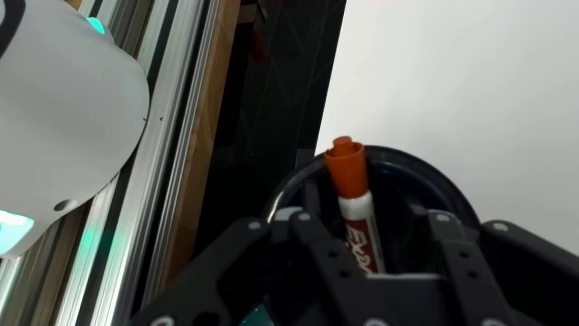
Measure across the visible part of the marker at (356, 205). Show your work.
True size ≈ 1.6 cm
Edge pixels: (339, 208), (372, 203)
Size in pixels = √((372 − 339)² + (208 − 203)²) = 33 px
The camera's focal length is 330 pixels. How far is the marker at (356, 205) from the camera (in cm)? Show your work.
Distance from the camera = focal length × true size / size in pixels = 330 × 1.6 / 33 = 16.0 cm
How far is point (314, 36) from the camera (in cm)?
133.5
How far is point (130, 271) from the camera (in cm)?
19.5
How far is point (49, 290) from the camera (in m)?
0.222
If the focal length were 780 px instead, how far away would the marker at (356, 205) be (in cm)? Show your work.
Distance from the camera = focal length × true size / size in pixels = 780 × 1.6 / 33 = 37.8 cm
